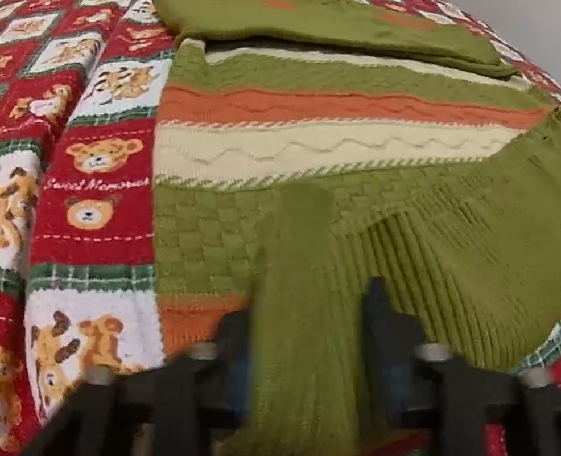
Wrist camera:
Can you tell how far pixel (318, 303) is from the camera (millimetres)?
115mm

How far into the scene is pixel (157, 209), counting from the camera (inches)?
5in

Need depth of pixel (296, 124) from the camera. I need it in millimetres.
182mm

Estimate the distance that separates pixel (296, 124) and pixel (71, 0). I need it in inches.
17in

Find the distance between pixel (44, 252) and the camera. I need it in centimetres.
12cm

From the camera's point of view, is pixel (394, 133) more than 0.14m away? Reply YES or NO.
YES

